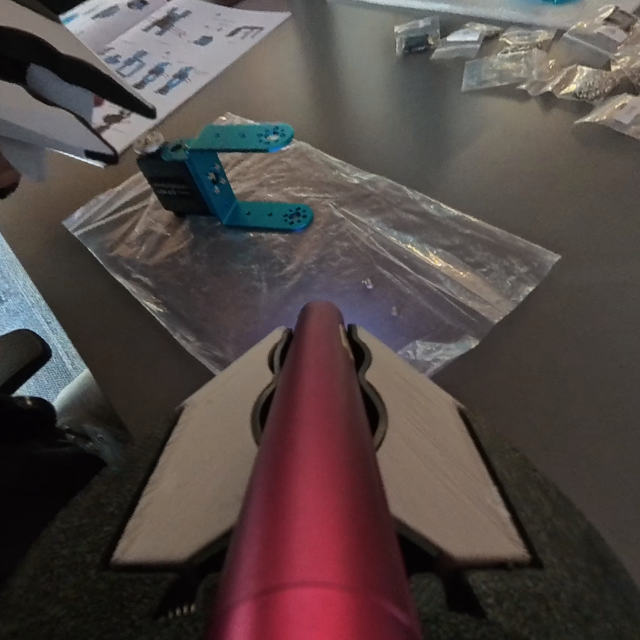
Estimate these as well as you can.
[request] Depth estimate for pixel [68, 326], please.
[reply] roughly 10 in
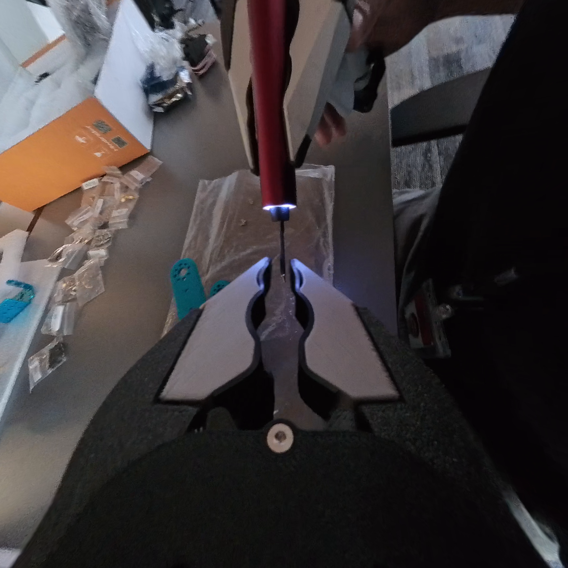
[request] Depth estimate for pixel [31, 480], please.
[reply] roughly 9 in
